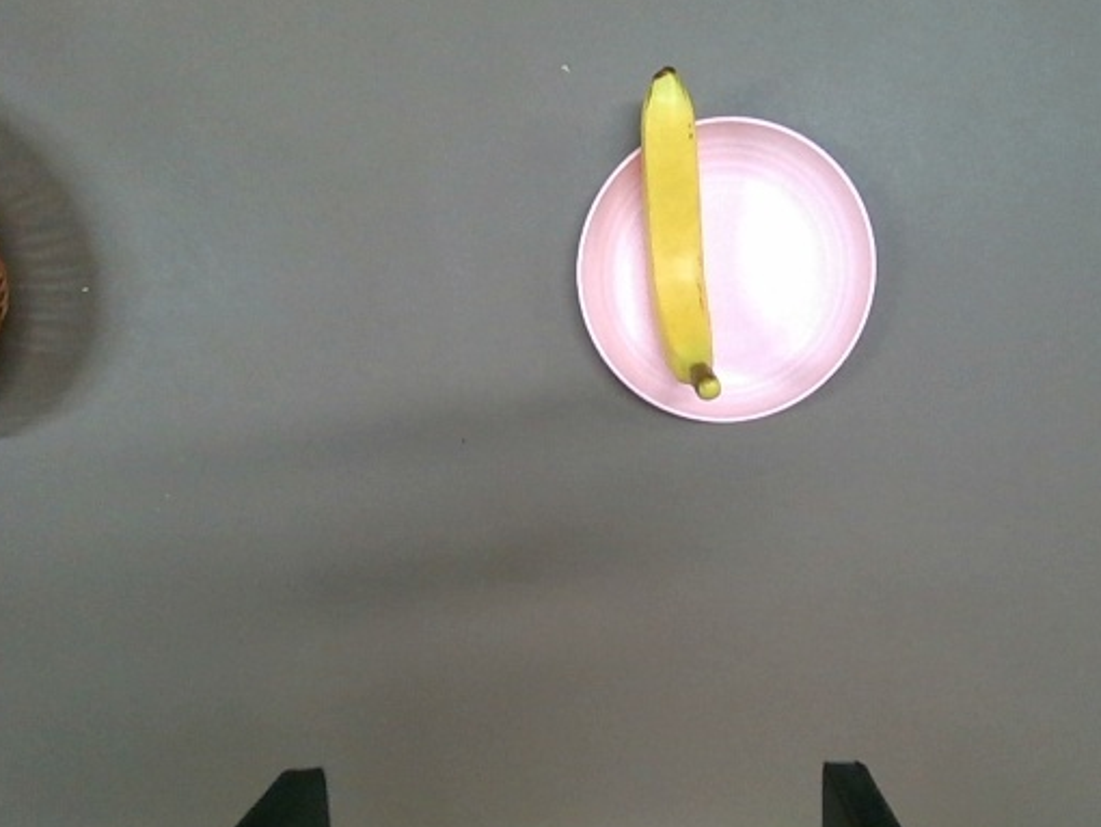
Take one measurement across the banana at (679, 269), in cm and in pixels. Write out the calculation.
Physical size ≈ 18.4 cm
Edge pixels: (661, 70), (690, 384)
Size in the image = √((690 − 661)² + (384 − 70)²) = 315 px
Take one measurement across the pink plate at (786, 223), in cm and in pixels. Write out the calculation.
Physical size ≈ 19.6 cm
Edge pixels: (590, 333), (863, 210)
Size in the image = √((863 − 590)² + (333 − 210)²) = 299 px
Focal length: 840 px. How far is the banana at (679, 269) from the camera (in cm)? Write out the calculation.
Distance = focal length × physical size / size in the image = 840 × 18.4 / 315 = 49.1 cm
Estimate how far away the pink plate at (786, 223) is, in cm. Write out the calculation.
Distance = focal length × physical size / size in the image = 840 × 19.6 / 299 = 55.1 cm
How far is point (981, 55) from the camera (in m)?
0.530
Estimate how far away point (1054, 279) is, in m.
0.563
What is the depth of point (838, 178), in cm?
53.6
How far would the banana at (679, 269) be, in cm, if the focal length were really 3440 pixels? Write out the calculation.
Distance = focal length × physical size / size in the image = 3440 × 18.4 / 315 = 200.9 cm
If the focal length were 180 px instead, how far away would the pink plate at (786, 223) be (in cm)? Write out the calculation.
Distance = focal length × physical size / size in the image = 180 × 19.6 / 299 = 11.8 cm
